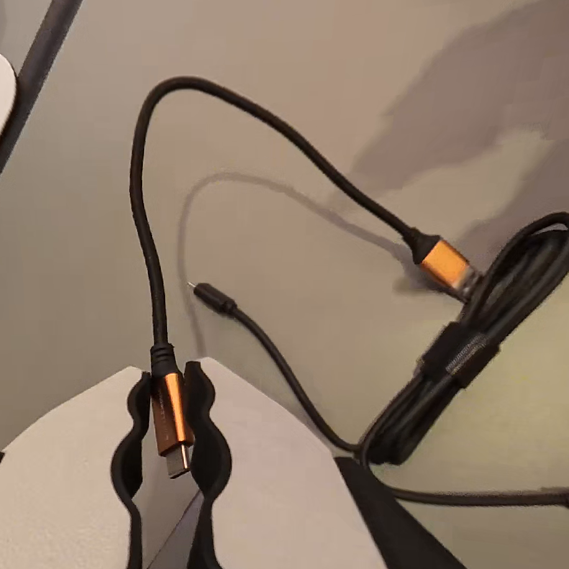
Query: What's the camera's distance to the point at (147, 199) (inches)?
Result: 11.9 inches.
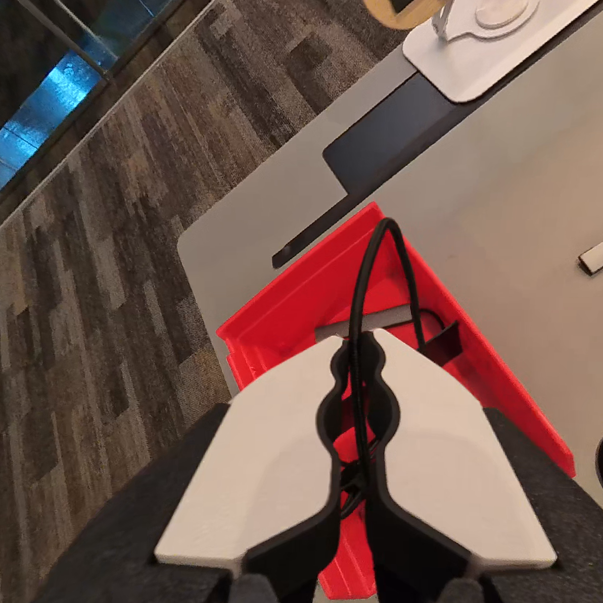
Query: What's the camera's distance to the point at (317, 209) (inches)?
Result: 23.0 inches.
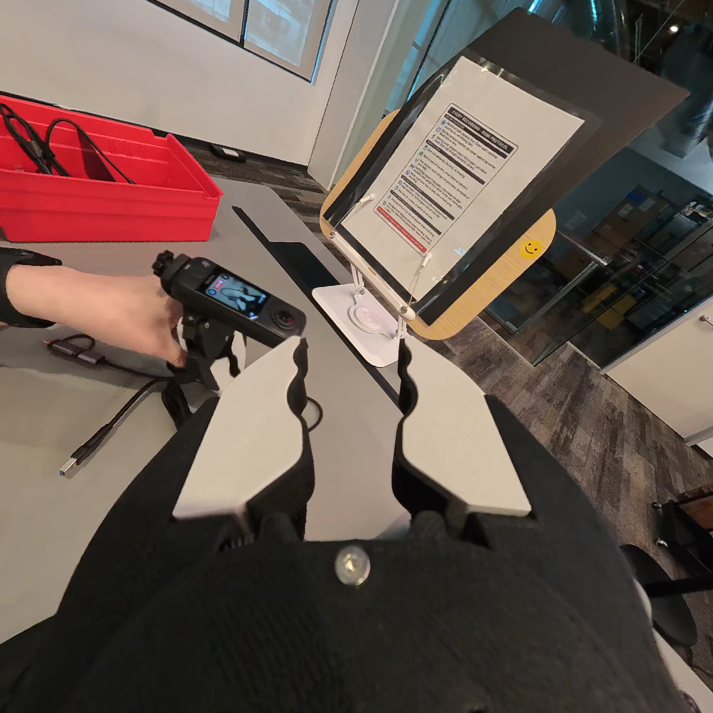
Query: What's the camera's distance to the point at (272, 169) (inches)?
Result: 120.0 inches.
